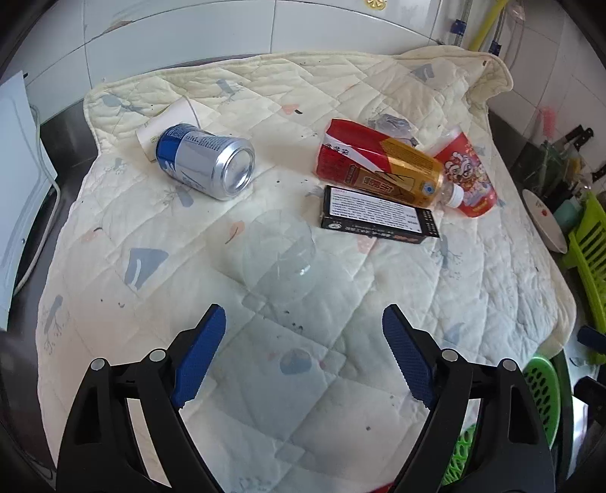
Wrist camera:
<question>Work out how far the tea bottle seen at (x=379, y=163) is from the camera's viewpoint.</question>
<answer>219 mm</answer>
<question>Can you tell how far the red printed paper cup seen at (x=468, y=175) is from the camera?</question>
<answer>230 mm</answer>
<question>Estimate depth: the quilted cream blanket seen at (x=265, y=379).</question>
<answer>142 mm</answer>
